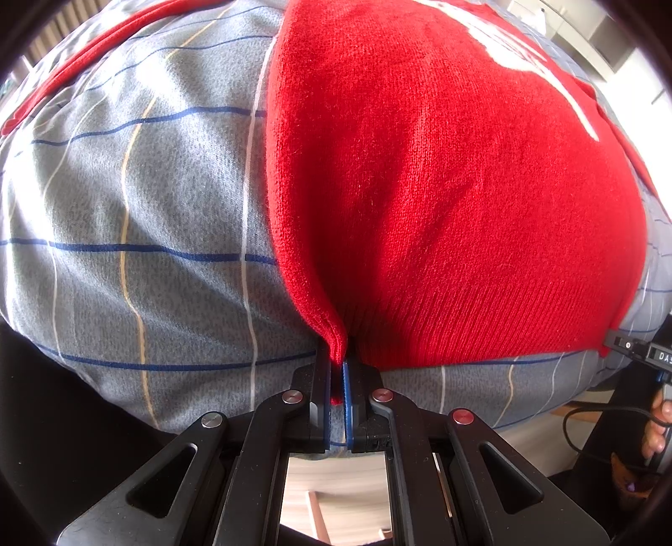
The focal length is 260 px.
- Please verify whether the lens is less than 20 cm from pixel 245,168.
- Yep.
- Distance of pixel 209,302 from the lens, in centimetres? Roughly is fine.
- 9 cm.
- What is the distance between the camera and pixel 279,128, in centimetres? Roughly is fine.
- 8 cm.
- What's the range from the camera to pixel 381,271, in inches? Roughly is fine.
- 4 in.
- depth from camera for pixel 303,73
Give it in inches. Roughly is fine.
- 3 in.
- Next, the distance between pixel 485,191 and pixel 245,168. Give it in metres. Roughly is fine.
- 0.09 m.
